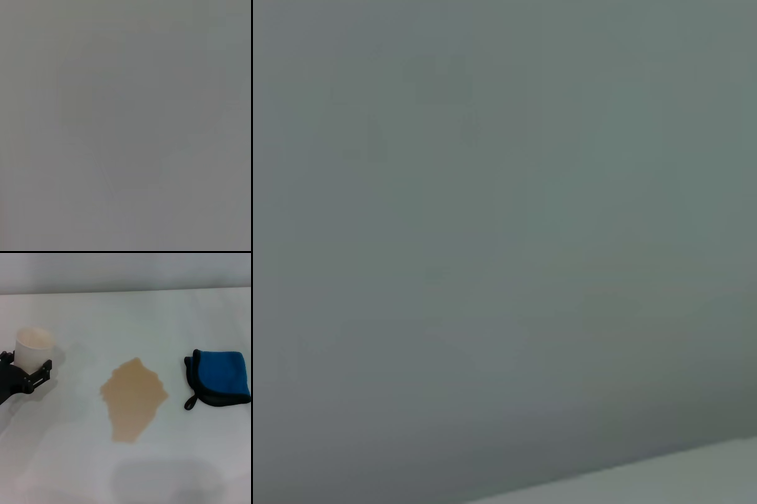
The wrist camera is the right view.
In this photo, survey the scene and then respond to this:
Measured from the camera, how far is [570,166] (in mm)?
433

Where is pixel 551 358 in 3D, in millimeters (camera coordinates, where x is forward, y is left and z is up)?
(451, -14, -32)

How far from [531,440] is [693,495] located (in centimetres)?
5.3

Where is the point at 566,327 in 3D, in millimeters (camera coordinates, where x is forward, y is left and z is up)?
(450, -18, -23)

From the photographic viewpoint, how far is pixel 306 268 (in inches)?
16.08

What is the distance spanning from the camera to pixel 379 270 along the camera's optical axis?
41.8 centimetres

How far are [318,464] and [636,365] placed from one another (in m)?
0.101

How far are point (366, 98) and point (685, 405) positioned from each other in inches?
5.96

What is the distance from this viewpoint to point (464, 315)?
1.424ft

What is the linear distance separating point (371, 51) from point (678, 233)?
0.117m

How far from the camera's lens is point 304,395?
421mm

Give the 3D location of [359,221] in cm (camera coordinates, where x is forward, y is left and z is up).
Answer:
(41.1, 3.9, 0.8)

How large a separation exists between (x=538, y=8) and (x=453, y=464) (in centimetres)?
13.6

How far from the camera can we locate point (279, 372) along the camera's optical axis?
41.6cm

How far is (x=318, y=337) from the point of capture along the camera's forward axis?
0.417m

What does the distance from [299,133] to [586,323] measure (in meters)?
0.110

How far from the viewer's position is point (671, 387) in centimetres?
47.3

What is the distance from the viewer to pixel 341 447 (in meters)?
0.431
